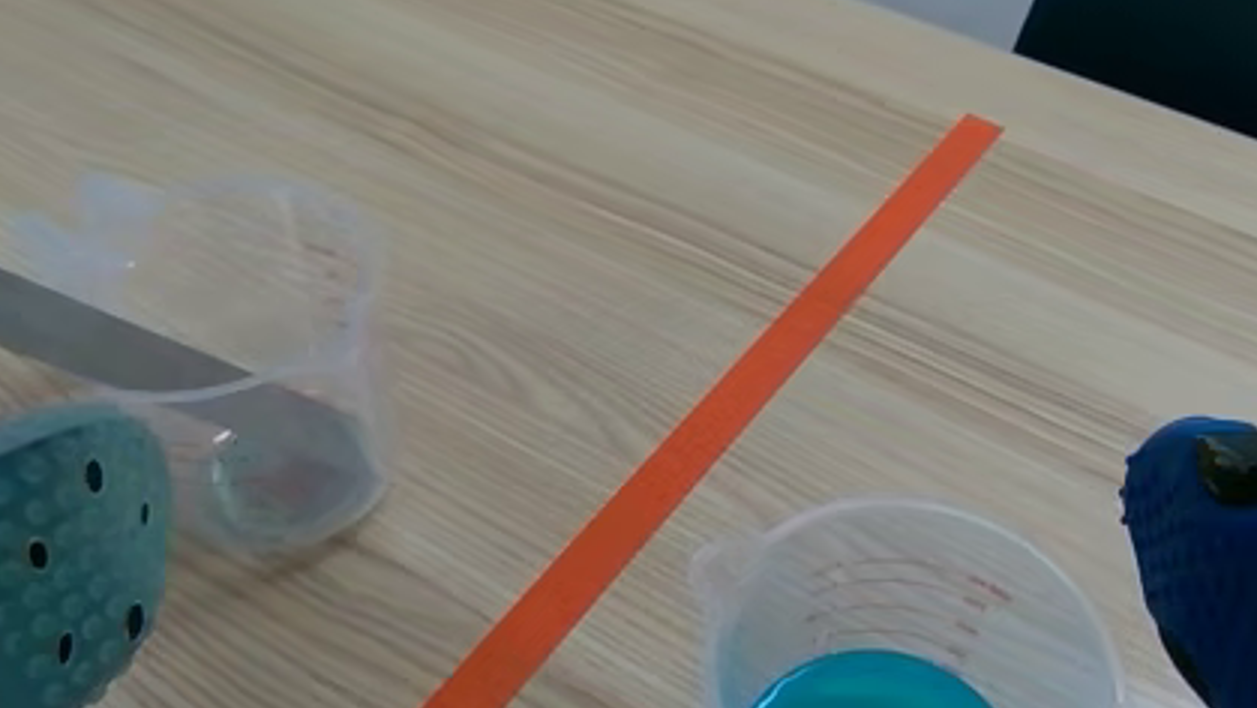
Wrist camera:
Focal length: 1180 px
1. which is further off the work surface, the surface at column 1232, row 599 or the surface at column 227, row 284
surface at column 1232, row 599
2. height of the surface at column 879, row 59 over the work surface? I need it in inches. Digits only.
0.0
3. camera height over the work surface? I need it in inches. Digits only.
12.3
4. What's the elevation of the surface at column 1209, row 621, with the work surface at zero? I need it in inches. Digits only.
8.8
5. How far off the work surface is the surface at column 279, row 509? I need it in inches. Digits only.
1.1
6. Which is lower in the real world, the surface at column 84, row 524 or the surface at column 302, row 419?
surface at column 302, row 419
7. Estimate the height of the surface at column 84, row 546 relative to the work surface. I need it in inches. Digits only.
9.0
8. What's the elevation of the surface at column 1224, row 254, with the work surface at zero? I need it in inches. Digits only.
0.0
